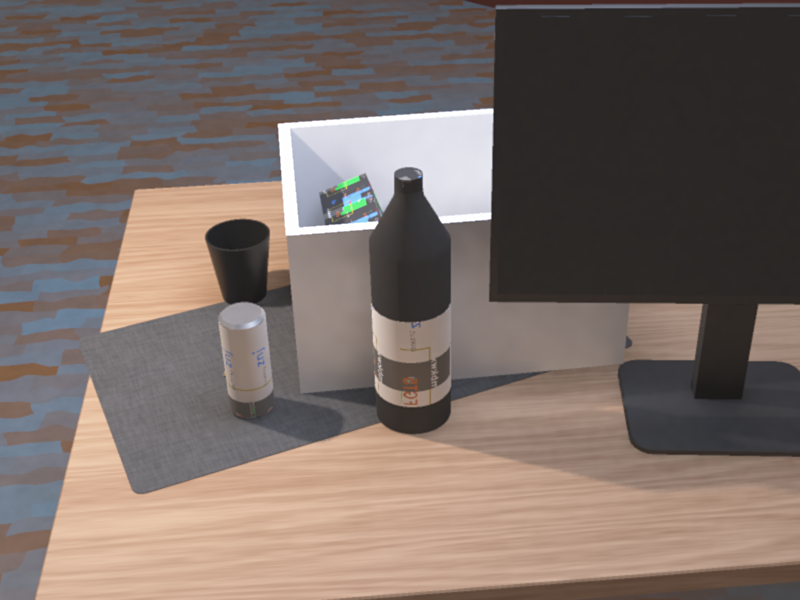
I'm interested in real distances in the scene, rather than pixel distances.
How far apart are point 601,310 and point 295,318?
36.5 centimetres

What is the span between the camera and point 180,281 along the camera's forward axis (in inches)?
62.81

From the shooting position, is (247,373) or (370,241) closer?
(370,241)

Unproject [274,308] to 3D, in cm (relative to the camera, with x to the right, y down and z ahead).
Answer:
(-16.9, 1.1, 152.9)

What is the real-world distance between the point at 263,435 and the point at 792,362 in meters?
0.65

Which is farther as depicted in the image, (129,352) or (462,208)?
(462,208)

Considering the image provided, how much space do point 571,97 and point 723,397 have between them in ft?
1.41

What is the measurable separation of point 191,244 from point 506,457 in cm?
65.1

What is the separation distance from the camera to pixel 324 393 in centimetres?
136.9

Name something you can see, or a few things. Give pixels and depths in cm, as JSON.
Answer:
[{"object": "can", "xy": [247, 360], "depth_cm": 128.1}, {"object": "cup", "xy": [240, 265], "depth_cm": 149.0}]

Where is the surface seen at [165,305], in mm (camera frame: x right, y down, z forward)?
(-320, 7, 1544)

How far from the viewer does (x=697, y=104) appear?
1.12m

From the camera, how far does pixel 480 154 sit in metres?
1.54

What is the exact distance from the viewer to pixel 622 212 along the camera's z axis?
1.19 meters

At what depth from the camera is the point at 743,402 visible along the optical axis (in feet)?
4.33

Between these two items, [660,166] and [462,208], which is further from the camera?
[462,208]

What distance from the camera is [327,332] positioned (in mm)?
1327

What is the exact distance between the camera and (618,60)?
109.8 centimetres
